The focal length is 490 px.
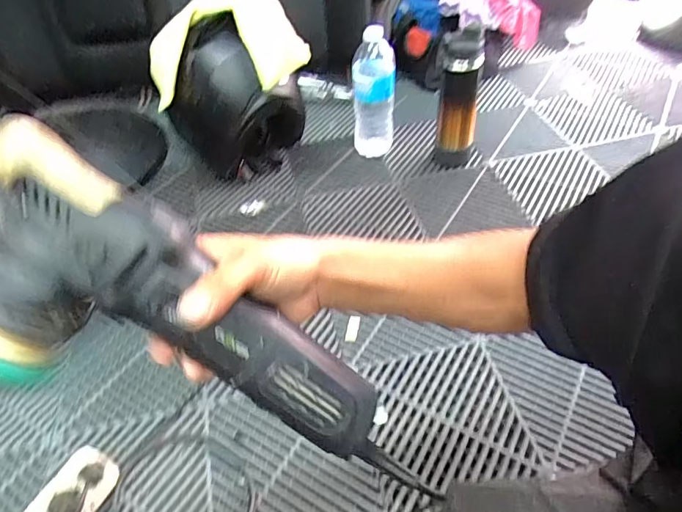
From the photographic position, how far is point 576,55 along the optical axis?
4.329 ft

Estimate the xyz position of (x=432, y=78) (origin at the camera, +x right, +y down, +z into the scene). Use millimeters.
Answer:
(205, -397, 1102)

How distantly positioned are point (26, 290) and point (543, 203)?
85.7 centimetres

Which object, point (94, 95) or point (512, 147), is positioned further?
point (94, 95)

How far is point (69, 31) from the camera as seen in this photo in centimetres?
108.4

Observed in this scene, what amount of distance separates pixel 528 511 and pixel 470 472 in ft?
0.71

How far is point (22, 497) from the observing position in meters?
0.59

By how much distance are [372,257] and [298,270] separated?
67 millimetres

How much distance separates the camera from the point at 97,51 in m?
1.10

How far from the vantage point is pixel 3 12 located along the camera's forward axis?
104.1 centimetres

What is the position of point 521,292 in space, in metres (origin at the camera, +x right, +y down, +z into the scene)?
(0.147, 0.029, 0.399)

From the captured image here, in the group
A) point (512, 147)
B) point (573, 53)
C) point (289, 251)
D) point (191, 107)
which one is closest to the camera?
point (289, 251)

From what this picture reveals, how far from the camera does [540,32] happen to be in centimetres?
137.7

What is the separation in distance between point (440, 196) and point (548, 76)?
576 millimetres

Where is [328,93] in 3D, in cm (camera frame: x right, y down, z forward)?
(-3.0, -38.1, 115.3)

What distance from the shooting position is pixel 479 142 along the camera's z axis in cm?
101.7

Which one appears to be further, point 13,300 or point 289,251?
point 289,251

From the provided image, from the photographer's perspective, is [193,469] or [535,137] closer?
[193,469]

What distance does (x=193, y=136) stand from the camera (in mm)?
955

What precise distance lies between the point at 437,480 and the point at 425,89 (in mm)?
861

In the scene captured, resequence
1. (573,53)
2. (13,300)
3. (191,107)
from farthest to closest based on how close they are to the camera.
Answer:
(573,53) → (191,107) → (13,300)

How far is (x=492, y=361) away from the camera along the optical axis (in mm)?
688

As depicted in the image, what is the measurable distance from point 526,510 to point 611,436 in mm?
301
